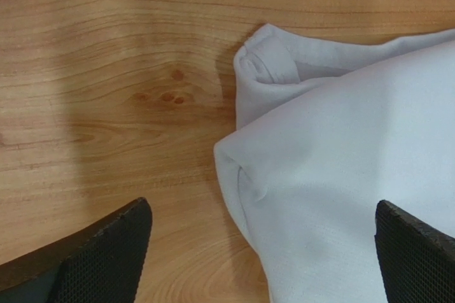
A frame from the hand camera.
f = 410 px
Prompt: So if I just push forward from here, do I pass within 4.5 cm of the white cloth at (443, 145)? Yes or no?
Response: no

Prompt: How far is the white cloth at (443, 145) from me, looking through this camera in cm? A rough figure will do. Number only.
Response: 21

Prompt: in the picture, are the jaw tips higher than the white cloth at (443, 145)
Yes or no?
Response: no

